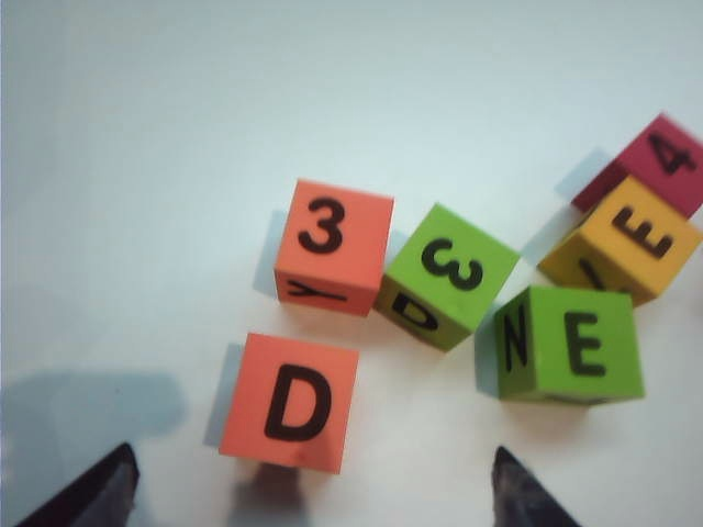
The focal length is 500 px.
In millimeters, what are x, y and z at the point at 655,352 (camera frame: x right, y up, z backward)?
(169, -51, -288)

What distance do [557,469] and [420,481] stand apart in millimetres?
72

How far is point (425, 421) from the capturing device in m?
0.261

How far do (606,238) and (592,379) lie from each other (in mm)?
74

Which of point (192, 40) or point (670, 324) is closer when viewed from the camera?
point (670, 324)

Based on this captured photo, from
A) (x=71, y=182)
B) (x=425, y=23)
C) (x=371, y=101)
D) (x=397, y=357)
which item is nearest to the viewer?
(x=397, y=357)

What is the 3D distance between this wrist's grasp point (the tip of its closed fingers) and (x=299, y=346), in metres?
0.125

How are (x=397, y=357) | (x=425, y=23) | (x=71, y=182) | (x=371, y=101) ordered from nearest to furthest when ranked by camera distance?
(x=397, y=357)
(x=71, y=182)
(x=371, y=101)
(x=425, y=23)

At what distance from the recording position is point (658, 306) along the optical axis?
299 millimetres

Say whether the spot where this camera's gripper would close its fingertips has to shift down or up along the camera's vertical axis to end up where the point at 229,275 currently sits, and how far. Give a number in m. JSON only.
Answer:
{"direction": "up", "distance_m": 0.032}

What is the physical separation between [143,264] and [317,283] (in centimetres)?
10.9

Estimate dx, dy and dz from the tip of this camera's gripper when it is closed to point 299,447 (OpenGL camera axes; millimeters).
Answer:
(-16, -36, -108)

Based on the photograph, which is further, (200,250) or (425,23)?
(425,23)

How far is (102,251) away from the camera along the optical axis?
279 mm

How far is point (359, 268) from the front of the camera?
0.235 m

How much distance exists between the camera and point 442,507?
247 millimetres

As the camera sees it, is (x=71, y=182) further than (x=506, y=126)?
No

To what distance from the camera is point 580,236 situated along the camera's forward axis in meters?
0.257

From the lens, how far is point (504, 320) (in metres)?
0.269

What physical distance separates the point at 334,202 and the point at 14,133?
208 mm

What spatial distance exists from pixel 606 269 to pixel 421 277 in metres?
0.101

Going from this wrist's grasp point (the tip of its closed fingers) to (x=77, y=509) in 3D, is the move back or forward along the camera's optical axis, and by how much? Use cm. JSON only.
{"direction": "back", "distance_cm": 1.8}

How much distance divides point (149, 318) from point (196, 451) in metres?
0.074

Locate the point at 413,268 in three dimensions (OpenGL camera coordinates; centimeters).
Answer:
(2.5, -0.2, -23.8)

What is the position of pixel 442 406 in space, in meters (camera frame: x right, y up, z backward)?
(0.043, -0.075, -0.265)

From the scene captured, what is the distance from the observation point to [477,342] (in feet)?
0.918

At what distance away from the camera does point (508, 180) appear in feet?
1.060
